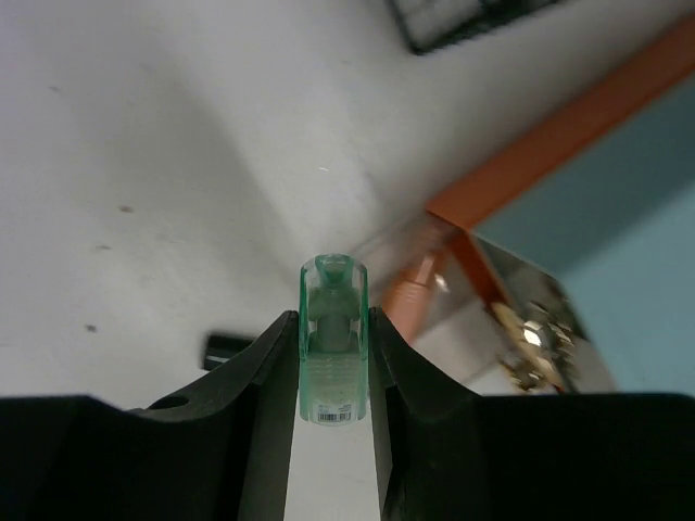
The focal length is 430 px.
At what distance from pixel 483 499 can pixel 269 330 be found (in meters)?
0.097

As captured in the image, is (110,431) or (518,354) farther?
(518,354)

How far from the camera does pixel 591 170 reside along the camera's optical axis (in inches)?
7.15

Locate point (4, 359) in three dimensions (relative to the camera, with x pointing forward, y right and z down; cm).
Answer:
(26.2, -21.3, 5.9)

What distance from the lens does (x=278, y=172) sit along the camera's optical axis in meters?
0.249

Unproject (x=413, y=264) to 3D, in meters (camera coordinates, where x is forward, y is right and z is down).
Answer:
(0.266, 0.039, 0.000)

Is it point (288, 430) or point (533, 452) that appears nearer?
point (533, 452)

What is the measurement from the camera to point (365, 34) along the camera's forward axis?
0.763ft

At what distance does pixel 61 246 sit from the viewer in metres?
0.246

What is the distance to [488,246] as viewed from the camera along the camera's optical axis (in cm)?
20.6

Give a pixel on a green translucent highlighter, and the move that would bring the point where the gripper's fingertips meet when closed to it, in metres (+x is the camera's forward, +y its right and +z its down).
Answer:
(333, 340), offset (-0.015, 0.000, 0.005)

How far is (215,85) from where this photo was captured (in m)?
0.231

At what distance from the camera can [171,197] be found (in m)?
0.246

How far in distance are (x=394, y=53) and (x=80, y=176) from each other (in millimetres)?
187

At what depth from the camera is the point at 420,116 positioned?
0.819ft

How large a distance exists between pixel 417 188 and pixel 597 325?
15.0cm

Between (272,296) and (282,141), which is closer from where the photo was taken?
(282,141)

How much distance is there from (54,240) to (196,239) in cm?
7.9
